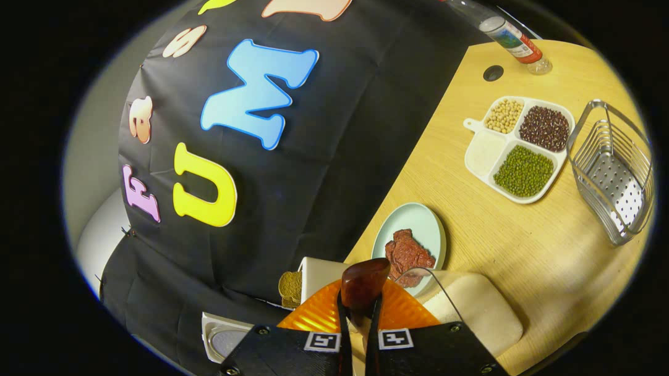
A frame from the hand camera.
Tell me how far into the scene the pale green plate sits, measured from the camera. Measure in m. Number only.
0.342
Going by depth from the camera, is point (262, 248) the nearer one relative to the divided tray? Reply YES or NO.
NO.
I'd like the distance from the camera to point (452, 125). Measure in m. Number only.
0.346
